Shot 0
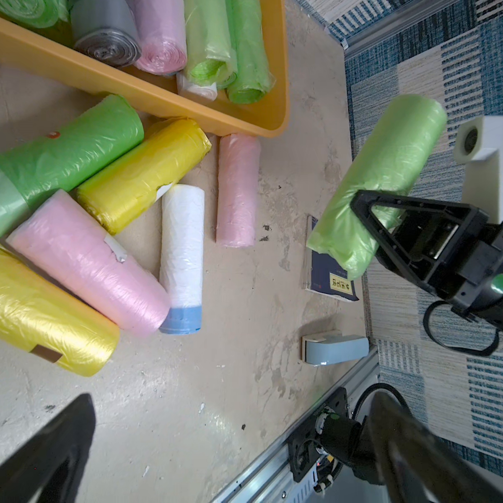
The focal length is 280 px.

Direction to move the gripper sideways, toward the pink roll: left.
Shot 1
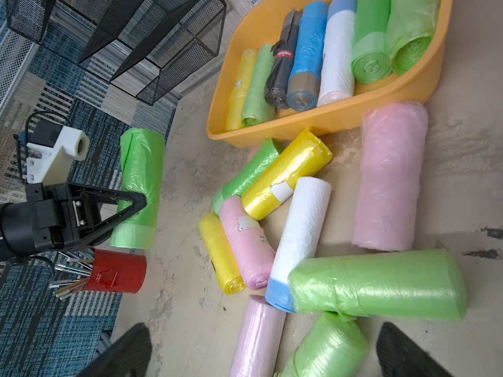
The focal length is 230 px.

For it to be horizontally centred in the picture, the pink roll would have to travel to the left.
